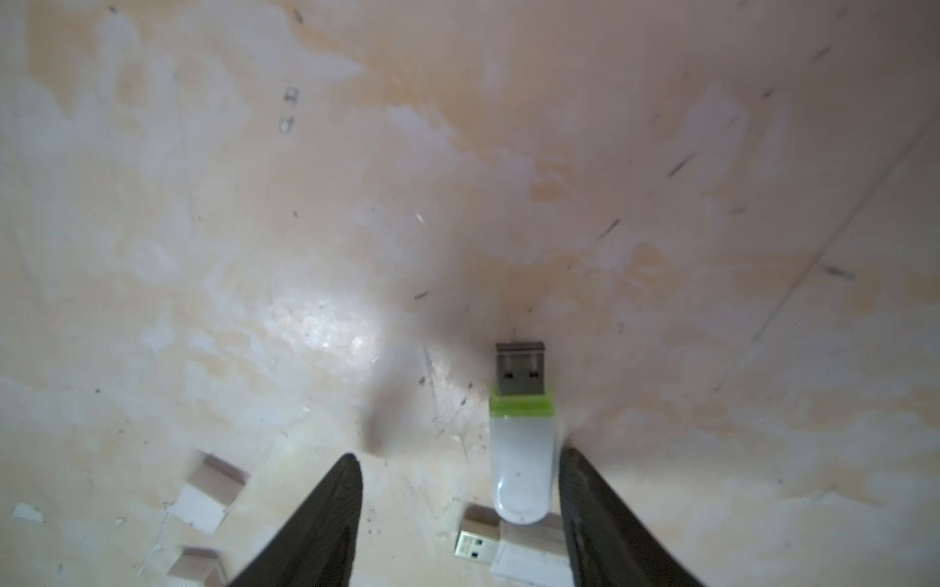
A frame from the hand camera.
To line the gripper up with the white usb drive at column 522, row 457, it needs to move 17 mm right.
